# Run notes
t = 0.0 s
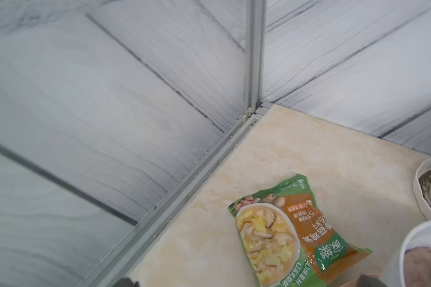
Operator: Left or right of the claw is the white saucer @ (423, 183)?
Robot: The white saucer @ (423, 183)? right.
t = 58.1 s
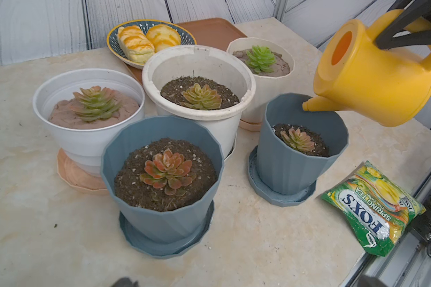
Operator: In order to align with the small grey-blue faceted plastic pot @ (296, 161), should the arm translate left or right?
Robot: Going by the photo, right.
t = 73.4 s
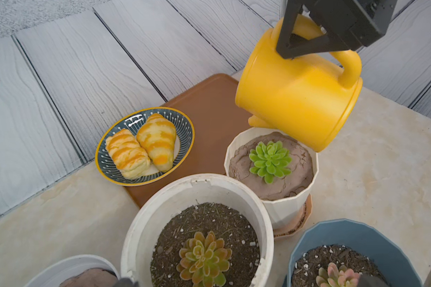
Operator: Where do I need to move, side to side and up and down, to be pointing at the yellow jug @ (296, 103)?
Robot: 5.8 cm right and 2.0 cm up in the gripper's frame.
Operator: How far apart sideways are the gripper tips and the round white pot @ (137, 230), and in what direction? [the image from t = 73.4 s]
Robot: About 12.1 cm left.
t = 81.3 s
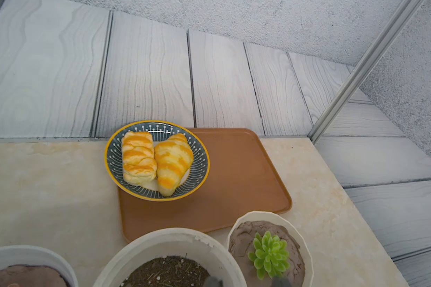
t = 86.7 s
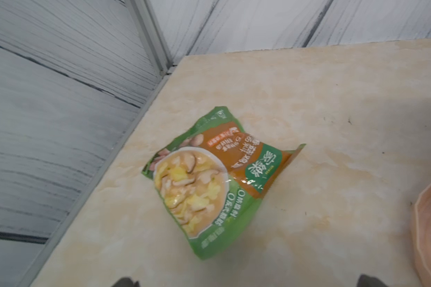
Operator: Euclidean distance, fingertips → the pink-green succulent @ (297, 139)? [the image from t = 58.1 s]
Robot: Distance is 30.7 cm.
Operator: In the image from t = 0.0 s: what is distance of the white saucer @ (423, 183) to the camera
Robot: Somewhere near 36.6 cm.
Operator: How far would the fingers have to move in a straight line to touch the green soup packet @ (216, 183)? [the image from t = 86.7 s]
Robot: The gap is 12.4 cm.
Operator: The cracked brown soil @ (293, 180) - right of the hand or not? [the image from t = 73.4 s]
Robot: Yes.
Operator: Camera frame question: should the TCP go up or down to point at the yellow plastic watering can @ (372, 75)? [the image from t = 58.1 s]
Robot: Up, toward the yellow plastic watering can @ (372, 75).
